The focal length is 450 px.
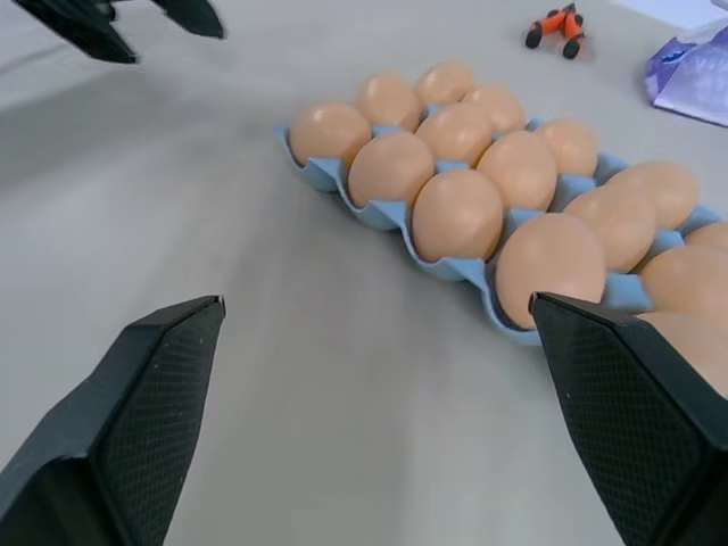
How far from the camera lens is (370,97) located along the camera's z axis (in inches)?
10.33

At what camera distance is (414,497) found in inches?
6.08

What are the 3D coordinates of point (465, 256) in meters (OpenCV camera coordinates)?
(0.047, -0.006, 0.196)

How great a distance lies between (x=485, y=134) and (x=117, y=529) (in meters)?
0.23

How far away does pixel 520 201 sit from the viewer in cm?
21.6

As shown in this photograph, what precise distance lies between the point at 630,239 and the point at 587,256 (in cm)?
4.4

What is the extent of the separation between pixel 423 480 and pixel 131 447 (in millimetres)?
123

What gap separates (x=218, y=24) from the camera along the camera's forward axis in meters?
0.27

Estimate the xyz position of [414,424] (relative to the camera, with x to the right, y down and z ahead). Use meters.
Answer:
(0.022, 0.060, 0.173)

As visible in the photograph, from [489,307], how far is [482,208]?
44 millimetres

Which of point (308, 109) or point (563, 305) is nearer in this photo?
point (563, 305)

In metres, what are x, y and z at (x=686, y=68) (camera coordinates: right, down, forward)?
(0.289, -0.176, 0.391)

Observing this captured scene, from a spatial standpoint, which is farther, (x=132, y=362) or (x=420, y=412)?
(x=420, y=412)

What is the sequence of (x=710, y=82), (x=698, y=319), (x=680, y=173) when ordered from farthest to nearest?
(x=710, y=82) → (x=680, y=173) → (x=698, y=319)

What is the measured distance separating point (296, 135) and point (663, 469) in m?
0.23

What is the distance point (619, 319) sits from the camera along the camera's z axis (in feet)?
0.25

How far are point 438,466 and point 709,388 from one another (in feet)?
0.39

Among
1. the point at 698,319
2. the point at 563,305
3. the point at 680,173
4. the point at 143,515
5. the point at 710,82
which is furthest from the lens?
the point at 710,82

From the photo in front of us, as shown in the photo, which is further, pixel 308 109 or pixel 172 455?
pixel 308 109

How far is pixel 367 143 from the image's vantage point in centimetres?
22.6

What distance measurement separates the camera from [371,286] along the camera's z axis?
0.22 meters

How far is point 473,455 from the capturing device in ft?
0.55

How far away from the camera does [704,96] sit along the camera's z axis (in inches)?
15.50
